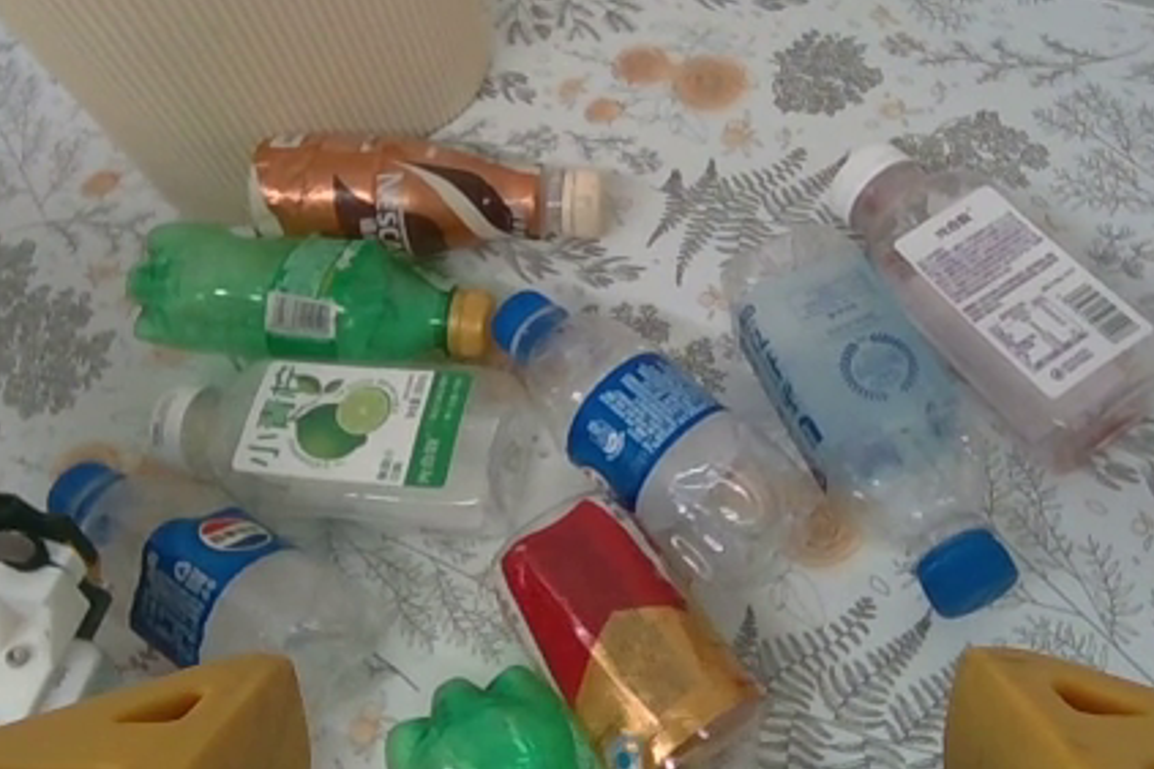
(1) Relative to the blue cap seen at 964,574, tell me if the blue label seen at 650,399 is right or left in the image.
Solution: left
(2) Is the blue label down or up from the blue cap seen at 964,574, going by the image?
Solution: up
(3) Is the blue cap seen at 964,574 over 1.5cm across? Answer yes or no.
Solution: yes
